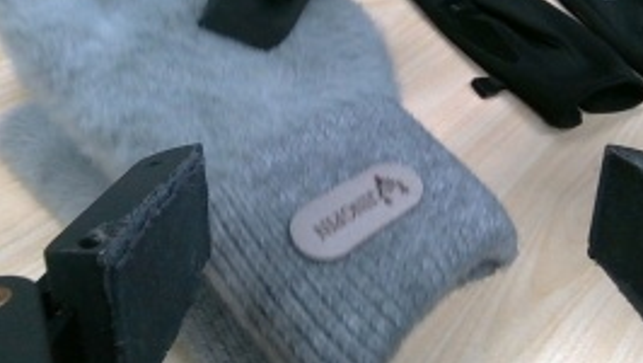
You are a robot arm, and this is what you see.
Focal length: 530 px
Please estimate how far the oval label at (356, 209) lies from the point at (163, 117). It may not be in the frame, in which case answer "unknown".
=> 54 mm
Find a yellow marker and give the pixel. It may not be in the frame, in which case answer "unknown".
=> unknown
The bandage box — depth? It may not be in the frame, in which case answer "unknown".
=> unknown
